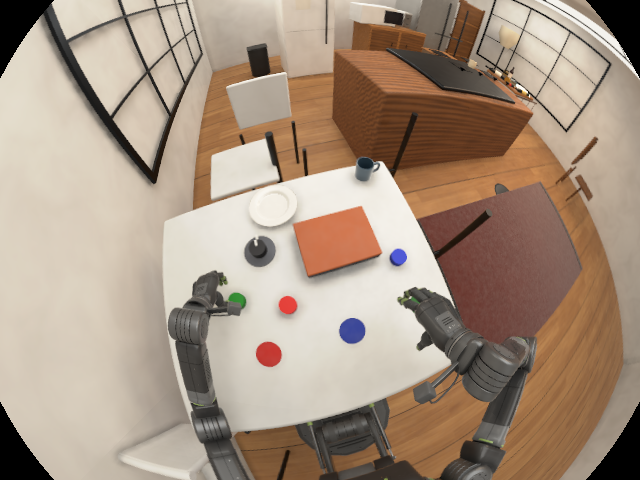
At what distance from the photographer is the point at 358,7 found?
1.760m

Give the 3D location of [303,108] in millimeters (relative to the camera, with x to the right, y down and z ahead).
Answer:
(-196, -1560, 2231)

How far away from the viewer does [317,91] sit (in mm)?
2418

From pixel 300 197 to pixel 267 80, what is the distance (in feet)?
3.103

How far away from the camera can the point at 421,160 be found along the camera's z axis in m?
1.753

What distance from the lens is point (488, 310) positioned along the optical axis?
4.189 ft

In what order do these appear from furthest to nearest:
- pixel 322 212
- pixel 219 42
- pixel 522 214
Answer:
1. pixel 219 42
2. pixel 522 214
3. pixel 322 212

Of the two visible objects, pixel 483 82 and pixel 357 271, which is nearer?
pixel 357 271

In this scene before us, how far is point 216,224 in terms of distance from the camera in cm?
74.6

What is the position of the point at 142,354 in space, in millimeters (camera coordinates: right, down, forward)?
(-782, 505, 627)

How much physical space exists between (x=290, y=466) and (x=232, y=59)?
18.655ft

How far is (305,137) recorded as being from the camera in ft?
6.552

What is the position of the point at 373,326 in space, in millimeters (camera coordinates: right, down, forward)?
(162, 261, 603)

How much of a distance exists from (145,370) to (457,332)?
3.655ft

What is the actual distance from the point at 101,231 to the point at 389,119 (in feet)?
5.646

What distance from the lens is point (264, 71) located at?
266.0cm

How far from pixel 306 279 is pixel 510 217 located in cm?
226.6

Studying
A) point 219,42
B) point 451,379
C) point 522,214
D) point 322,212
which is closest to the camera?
point 322,212

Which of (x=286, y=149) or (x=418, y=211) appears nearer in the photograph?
(x=418, y=211)

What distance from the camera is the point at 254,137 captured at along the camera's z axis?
202.1 cm

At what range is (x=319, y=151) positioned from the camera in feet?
6.262

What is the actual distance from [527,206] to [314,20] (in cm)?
358.1
